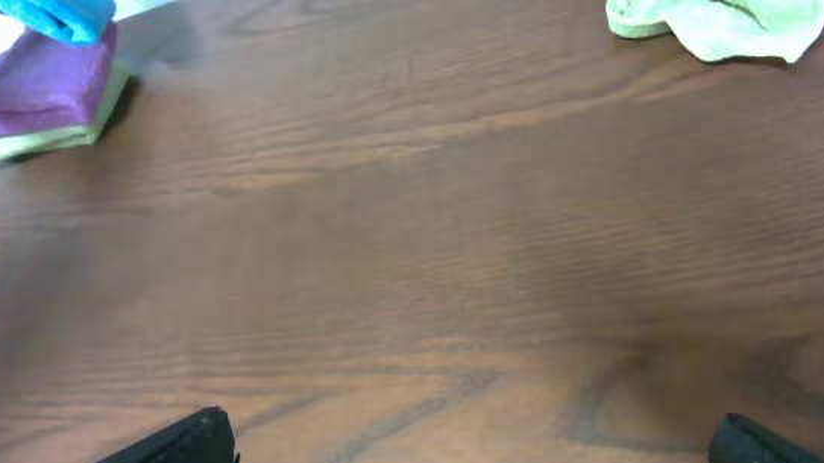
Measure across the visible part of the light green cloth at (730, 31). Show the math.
Physical span ≈ 13.1 cm
Edges: (612, 31), (820, 31)
Span in pixels = 820 − 612 = 208 px
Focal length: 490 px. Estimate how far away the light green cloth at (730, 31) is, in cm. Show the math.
Distance from the camera = focal length × physical span ÷ span in pixels = 490 × 13.1 ÷ 208 = 30.9 cm
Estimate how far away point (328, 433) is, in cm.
28.8
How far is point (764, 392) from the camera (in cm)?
23.8
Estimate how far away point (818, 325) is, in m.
0.24
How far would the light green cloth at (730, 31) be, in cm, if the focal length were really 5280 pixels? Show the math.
Distance from the camera = focal length × physical span ÷ span in pixels = 5280 × 13.1 ÷ 208 = 332.5 cm
